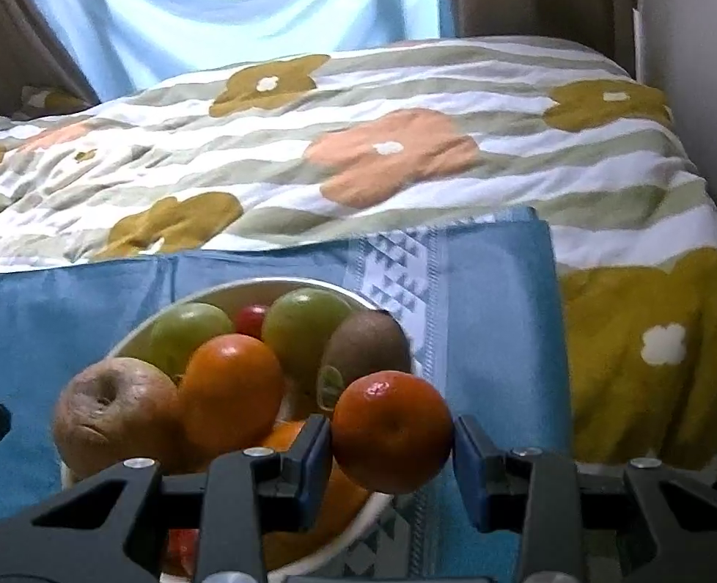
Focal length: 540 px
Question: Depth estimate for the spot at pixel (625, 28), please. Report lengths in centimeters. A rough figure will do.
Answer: Close to 115 centimeters.

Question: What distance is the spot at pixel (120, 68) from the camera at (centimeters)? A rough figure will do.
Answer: Roughly 160 centimeters.

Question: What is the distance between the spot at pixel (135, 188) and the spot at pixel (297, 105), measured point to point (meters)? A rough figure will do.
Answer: About 0.36 meters, straight-line.

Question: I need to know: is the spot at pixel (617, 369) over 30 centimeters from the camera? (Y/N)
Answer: Y.

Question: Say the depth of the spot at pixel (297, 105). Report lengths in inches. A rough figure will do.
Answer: Close to 42 inches.

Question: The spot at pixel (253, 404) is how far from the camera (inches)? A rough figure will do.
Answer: 10 inches or so.

